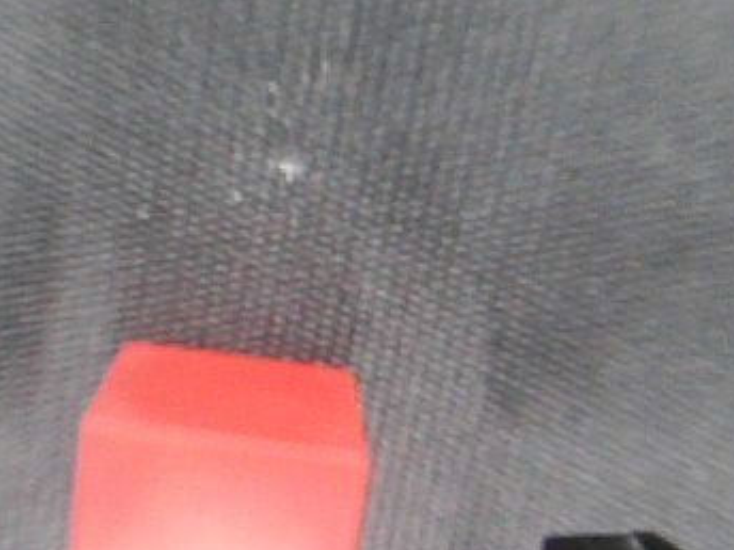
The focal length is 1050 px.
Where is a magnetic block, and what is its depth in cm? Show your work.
Pixel: (222, 472)
Endpoints: (72, 507), (356, 542)
Apparent span = √((356 - 72)² + (542 - 507)²) = 286 px
Actual span ≈ 3.5 cm
Distance from the camera = focal length × actual span / apparent span = 1050 × 3.5 / 286 = 12.8 cm
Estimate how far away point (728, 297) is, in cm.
15.6
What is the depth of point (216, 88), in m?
0.155
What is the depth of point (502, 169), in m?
0.156
